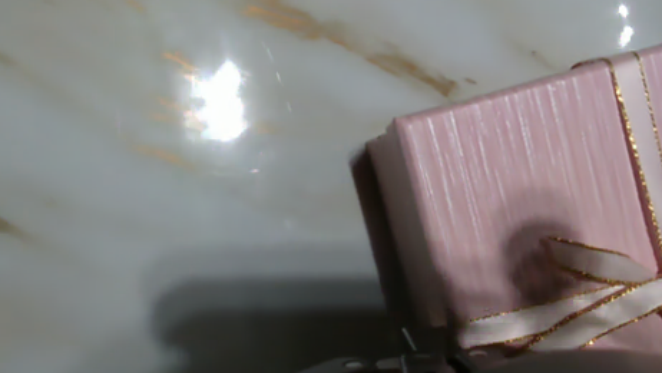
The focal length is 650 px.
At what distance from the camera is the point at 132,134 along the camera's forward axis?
0.848 feet

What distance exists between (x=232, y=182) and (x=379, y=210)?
0.063m

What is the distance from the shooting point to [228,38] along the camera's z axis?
266 millimetres

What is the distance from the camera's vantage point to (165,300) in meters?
0.261

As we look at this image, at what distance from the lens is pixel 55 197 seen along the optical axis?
253 millimetres

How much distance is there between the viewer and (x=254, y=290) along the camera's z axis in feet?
0.877

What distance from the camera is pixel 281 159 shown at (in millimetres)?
270

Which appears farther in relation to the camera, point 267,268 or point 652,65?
point 267,268

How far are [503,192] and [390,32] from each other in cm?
10.7

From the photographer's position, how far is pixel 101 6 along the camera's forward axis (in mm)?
256

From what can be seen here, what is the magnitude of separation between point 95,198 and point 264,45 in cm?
9.2

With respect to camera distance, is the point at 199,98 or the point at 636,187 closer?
the point at 636,187

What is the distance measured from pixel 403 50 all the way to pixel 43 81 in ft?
0.482

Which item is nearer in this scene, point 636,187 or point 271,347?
point 636,187

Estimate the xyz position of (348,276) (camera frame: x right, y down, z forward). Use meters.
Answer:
(0.008, 0.038, 0.275)

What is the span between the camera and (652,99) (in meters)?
0.199

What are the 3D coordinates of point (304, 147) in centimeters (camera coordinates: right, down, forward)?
(-1.1, -1.7, 27.1)

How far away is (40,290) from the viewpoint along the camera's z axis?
252mm

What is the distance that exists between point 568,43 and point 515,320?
0.489 ft

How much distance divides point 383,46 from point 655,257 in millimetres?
136

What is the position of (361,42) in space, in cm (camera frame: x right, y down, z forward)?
(1.3, -6.1, 27.7)
